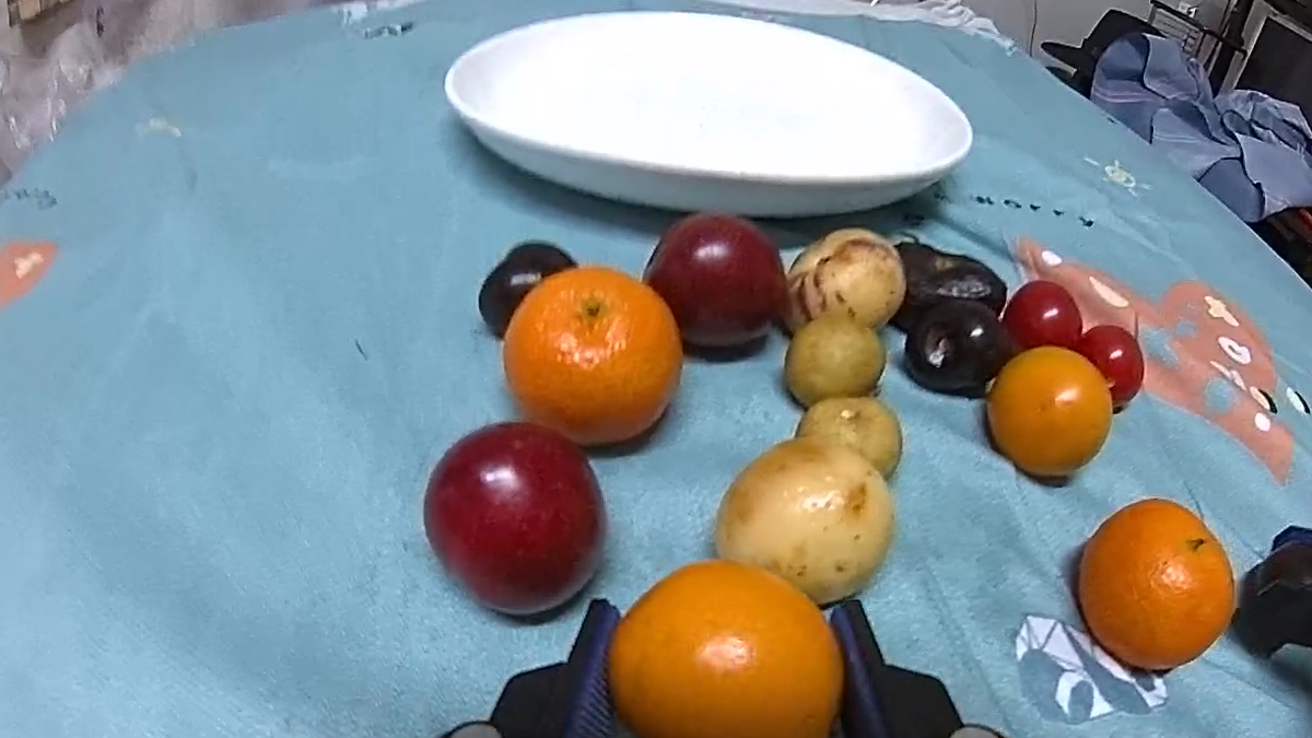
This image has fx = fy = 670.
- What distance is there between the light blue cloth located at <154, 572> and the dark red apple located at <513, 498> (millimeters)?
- 104 millimeters.
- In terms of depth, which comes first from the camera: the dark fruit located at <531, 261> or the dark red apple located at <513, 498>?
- The dark red apple.
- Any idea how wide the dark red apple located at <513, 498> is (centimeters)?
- 3.7 centimeters.
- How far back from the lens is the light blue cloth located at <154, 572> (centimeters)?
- 12.0 centimeters.
